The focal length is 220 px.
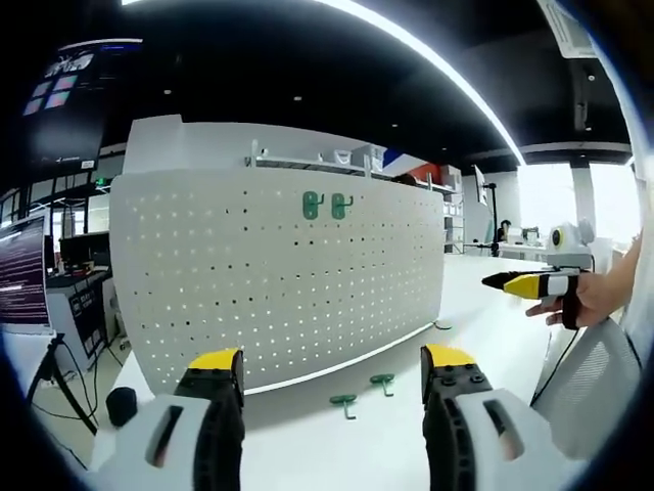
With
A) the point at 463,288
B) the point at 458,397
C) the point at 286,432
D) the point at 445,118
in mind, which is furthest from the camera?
the point at 445,118

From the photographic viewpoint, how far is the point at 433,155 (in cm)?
404.4

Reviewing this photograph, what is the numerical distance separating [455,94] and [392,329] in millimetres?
3217

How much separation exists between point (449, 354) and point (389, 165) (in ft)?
13.96

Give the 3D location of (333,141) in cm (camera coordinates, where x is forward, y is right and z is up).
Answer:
(312.5, 5.6, 170.5)

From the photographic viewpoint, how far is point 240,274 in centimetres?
28.8

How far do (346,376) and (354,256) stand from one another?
9.14 inches

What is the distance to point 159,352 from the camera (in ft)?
0.73

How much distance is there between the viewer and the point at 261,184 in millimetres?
291

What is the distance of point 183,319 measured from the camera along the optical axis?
0.810 ft

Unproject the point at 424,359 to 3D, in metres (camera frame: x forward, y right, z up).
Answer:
(0.096, 0.050, -0.058)

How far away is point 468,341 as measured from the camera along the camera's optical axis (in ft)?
1.39

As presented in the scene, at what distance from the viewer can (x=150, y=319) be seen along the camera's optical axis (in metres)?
0.22

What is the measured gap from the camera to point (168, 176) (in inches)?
8.72

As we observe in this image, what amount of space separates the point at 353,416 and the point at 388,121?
11.547ft

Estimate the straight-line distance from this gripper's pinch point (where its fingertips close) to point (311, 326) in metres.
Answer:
0.24

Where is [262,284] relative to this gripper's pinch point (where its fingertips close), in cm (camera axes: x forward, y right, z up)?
(18.1, -9.8, -0.1)

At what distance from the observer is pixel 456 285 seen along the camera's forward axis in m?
0.89

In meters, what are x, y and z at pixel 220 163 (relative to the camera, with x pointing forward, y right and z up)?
(2.329, -1.391, 1.093)

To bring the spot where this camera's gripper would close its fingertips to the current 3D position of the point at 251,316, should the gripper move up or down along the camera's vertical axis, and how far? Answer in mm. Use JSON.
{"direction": "down", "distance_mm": 50}

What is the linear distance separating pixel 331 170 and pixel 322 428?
112.38 inches

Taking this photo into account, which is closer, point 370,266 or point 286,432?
point 286,432

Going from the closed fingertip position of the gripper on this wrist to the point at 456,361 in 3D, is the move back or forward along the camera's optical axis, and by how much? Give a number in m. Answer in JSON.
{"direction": "back", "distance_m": 0.049}

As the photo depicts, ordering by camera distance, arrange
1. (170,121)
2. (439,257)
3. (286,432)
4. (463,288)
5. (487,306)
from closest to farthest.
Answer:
(286,432) < (439,257) < (487,306) < (463,288) < (170,121)

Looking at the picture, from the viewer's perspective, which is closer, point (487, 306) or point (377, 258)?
point (377, 258)

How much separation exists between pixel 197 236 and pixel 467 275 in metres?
1.27

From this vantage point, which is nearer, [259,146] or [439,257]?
[439,257]
